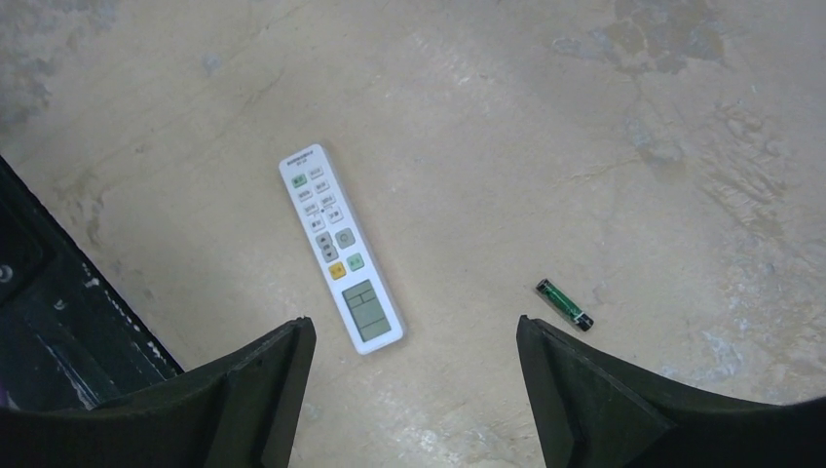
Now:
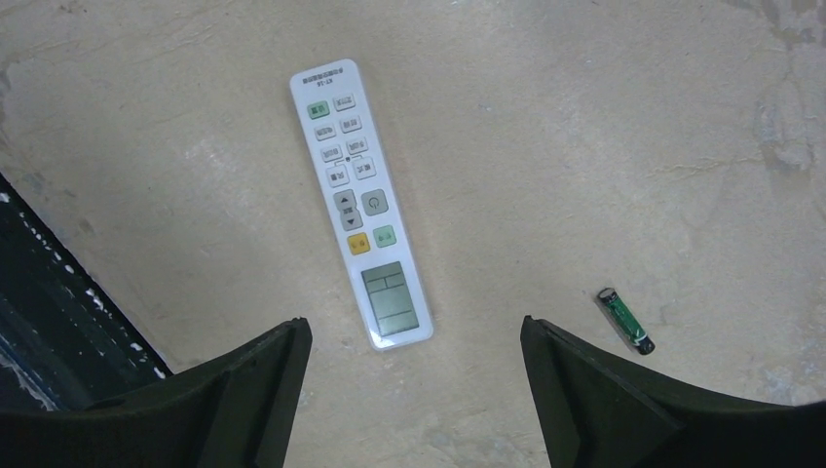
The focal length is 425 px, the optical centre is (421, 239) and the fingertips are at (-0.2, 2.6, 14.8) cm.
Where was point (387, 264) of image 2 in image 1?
[360, 283]
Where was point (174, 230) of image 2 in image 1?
[209, 287]
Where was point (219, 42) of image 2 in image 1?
[234, 151]
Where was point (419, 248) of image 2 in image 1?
[387, 272]
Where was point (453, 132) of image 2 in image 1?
[399, 181]
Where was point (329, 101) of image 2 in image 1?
[306, 173]
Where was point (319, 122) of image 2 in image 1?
[300, 188]
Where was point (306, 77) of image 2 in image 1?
[289, 161]
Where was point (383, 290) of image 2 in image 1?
[360, 304]
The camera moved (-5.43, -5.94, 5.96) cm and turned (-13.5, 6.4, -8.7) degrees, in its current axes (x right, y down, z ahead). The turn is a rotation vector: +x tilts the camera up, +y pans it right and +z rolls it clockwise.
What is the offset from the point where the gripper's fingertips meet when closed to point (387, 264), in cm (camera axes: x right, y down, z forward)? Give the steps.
In image 1: (360, 283)
Lens distortion: small
Without the rotation = (360, 283) rotated by (13.5, -6.4, 8.7) degrees = (312, 169)
Parallax in y = 169 - 264 = -95 px
Pixels from centre = 169 - 239 = -70 px
Depth = (focal length × move down - pixels from centre × move ahead) / parallax = (425 × (-5.94) - (-70) × 5.96) / (-95) = (-2524.5 - (-417.2)) / (-95) = -2107.3 / (-95) = 22.2 cm
Right of the camera = (x - centre x) × depth / focal length = (387 - 421) × 22.2 / 425 = -1.8 cm
Down from the camera = (y - centre y) × depth / focal length = (264 - 239) × 22.2 / 425 = 1.3 cm
From the fingertips = (right, down, depth) - fingertips = (-1.8, 1.3, 22.2) - (-0.2, 2.6, 14.8) = (-1.6, -1.3, 7.4) cm
Between the fingers? no
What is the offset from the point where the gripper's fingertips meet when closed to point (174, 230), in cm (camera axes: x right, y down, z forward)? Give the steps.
In image 1: (209, 287)
Lens distortion: small
Without the rotation = (209, 287) rotated by (13.5, -6.4, 8.7) degrees = (146, 147)
Parallax in y = 147 - 230 = -83 px
Pixels from centre = 147 - 239 = -92 px
Depth = (focal length × move down - pixels from centre × move ahead) / parallax = (425 × (-5.94) - (-92) × 5.96) / (-83) = (-2524.5 - (-548.32)) / (-83) = -1976.18 / (-83) = 23.8 cm
Right of the camera = (x - centre x) × depth / focal length = (174 - 421) × 23.8 / 425 = -13.8 cm
Down from the camera = (y - centre y) × depth / focal length = (230 - 239) × 23.8 / 425 = -0.5 cm
From the fingertips = (right, down, depth) - fingertips = (-13.8, -0.5, 23.8) - (-0.2, 2.6, 14.8) = (-13.6, -3.1, 9.0) cm
Between the fingers? no
